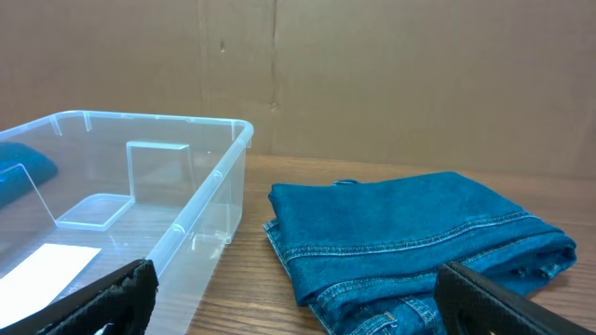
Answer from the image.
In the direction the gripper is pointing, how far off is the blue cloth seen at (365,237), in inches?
Approximately 7.5 inches.
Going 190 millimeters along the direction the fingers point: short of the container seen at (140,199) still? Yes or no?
Yes.
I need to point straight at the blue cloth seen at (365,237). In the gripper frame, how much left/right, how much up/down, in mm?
Right: 74 millimeters, down: 132 millimeters.
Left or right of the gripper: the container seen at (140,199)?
Left.
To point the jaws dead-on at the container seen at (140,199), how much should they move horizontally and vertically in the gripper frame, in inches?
Left: 9.3 inches, down: 6.4 inches.
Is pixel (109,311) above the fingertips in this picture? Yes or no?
No.
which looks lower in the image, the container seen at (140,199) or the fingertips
The fingertips.
